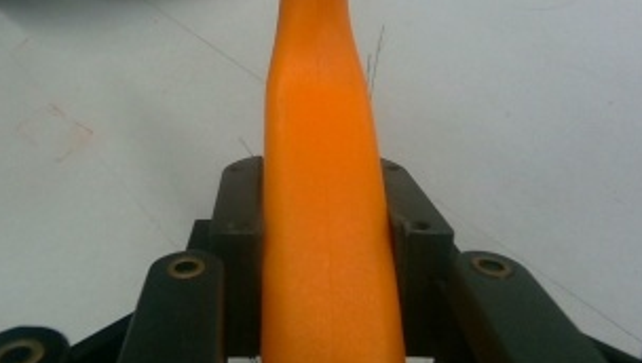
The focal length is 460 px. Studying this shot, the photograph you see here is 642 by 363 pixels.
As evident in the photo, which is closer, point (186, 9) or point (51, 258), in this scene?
point (51, 258)

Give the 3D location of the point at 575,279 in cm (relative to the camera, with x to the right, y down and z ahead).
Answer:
(9.2, 3.6, 17.9)

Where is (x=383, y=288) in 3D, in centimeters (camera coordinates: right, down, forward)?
(1.0, 1.7, 7.7)

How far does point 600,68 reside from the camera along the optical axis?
0.240 metres

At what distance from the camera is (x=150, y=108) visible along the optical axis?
23.9 cm

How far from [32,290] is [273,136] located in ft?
0.499

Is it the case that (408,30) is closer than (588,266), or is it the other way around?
(588,266)

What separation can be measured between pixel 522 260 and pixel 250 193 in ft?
0.436

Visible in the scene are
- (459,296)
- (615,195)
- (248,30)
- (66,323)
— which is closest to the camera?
(459,296)

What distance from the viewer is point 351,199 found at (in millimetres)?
85

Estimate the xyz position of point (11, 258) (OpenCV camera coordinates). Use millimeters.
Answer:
(-137, 34, 190)

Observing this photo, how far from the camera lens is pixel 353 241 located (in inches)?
3.18

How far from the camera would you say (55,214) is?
0.202 meters

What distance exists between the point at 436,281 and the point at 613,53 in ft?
0.733

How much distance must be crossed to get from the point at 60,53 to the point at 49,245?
0.141m

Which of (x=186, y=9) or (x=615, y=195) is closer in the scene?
(x=615, y=195)

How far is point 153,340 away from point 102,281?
148 millimetres

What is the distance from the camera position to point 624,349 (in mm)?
165

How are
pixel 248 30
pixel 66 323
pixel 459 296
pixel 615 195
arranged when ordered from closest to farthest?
pixel 459 296 < pixel 66 323 < pixel 615 195 < pixel 248 30

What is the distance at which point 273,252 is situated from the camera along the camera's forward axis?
0.261 feet

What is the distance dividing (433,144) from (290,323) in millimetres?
159

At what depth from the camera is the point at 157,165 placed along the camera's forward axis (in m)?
0.216

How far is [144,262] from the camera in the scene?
7.37 inches
